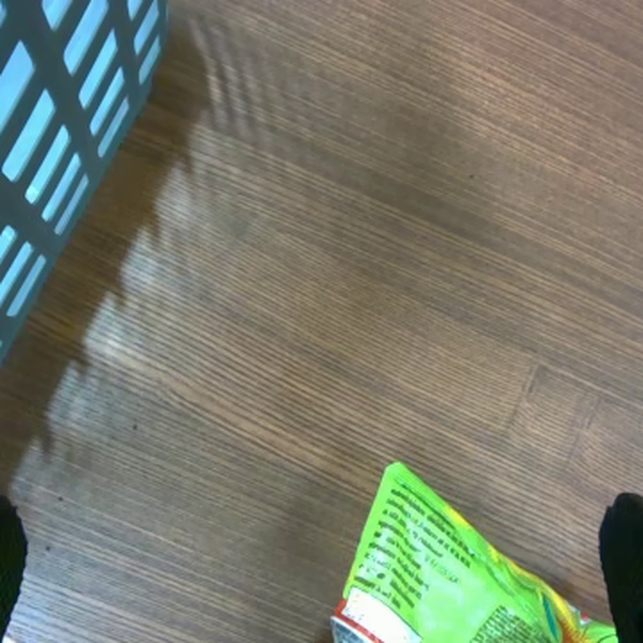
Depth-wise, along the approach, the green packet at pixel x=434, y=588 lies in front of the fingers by 10.5 cm.
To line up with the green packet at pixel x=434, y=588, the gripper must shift right.
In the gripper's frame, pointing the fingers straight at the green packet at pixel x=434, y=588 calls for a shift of 5.2 cm to the right and 14.2 cm down.
